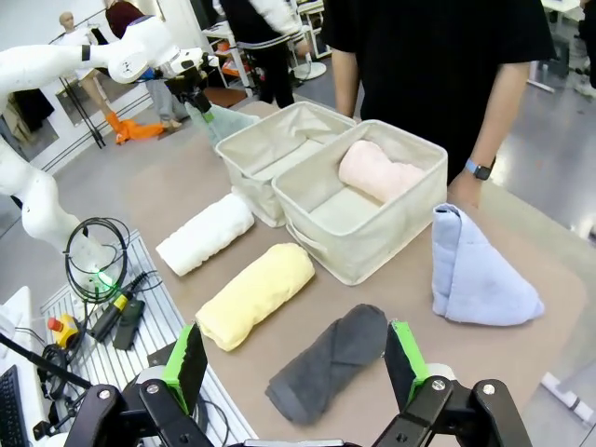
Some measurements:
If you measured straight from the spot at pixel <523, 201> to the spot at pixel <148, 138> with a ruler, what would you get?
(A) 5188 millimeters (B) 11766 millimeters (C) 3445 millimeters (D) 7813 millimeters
C
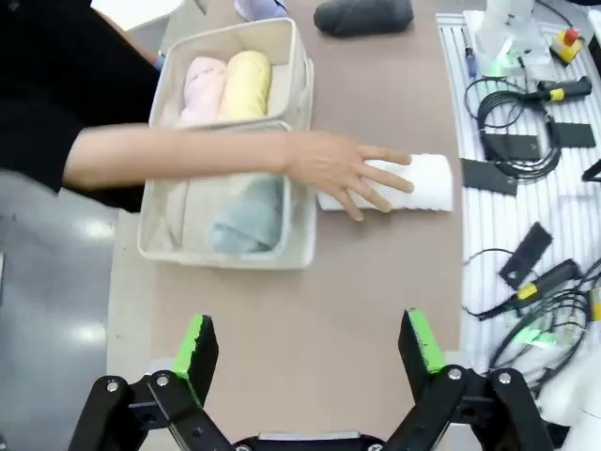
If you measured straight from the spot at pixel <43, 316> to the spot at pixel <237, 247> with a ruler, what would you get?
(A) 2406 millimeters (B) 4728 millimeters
A
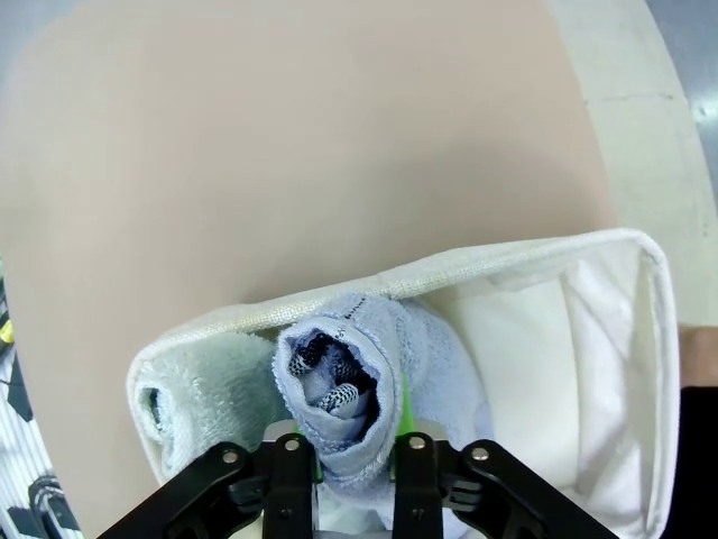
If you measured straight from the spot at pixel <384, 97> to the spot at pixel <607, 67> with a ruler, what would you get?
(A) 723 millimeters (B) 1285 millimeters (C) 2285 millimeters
B
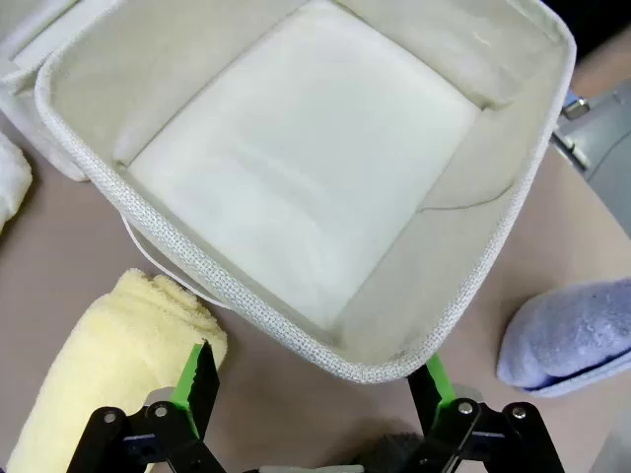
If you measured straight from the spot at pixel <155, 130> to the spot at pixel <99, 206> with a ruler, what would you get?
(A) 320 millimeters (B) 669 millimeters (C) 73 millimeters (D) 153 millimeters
C
